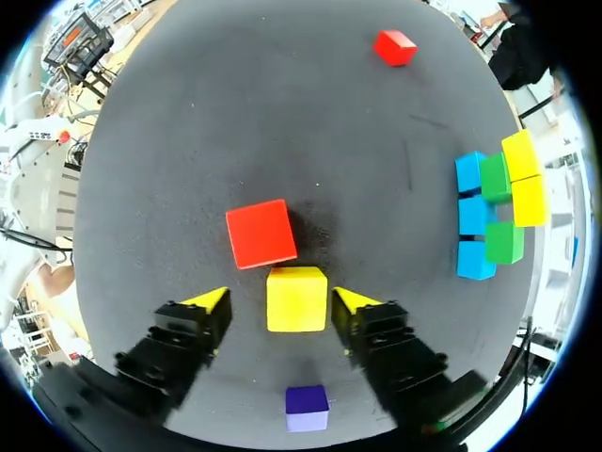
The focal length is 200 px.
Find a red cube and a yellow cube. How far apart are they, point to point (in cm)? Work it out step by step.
Red cube: pixel (261, 233), depth: about 9.3 cm
Yellow cube: pixel (296, 298), depth: about 9.0 cm
Gap across the image: about 3.6 cm
Depth gap = 9.3 - 9.0 = 0.3 cm
Straight-line distance = sqrt(gap across the image^2 + depth gap^2) = sqrt(3.6^2 + 0.3^2) = 3.6 cm
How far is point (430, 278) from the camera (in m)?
0.12
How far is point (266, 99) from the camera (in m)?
0.13
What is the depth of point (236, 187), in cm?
12.5
